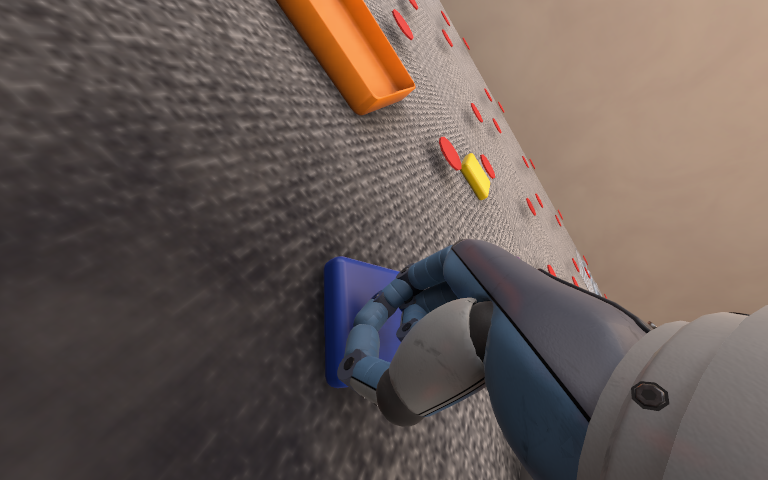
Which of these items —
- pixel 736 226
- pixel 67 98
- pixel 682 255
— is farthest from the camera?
pixel 682 255

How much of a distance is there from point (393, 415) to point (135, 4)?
230 mm

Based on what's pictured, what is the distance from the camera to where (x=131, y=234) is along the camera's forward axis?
0.350 feet

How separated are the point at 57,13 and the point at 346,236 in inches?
6.51

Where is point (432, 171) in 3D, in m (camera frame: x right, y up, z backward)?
(0.064, 0.090, -0.364)

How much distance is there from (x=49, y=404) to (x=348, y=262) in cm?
11.7

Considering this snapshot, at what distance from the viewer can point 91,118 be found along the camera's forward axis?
11.2 centimetres

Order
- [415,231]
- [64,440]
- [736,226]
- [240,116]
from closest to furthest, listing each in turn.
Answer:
[64,440] → [240,116] → [415,231] → [736,226]

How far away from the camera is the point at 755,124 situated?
1161 millimetres

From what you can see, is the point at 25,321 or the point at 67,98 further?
the point at 67,98

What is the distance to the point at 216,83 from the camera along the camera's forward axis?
0.163m

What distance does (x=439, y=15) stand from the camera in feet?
3.224

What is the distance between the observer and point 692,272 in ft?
5.026

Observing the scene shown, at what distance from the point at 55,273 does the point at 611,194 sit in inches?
76.36

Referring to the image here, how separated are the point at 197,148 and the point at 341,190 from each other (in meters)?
0.095

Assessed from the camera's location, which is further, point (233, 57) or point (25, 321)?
point (233, 57)

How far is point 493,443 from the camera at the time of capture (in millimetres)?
232

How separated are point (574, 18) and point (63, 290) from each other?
1.740 m

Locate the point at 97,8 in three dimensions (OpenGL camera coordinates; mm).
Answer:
(-134, 109, -129)

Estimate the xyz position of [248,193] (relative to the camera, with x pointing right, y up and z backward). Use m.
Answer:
(-0.074, 0.025, -0.151)

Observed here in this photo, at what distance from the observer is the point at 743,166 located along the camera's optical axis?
4.066 ft

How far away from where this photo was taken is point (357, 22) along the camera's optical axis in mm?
344

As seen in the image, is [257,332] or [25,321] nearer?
[25,321]
